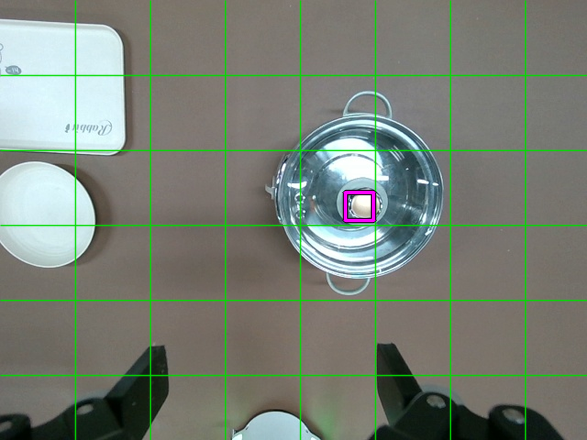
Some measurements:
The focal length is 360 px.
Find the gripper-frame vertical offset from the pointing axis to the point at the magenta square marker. up by 4.3 cm
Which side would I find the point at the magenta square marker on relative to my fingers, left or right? right
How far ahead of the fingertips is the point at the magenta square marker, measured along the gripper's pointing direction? about 31.5 cm
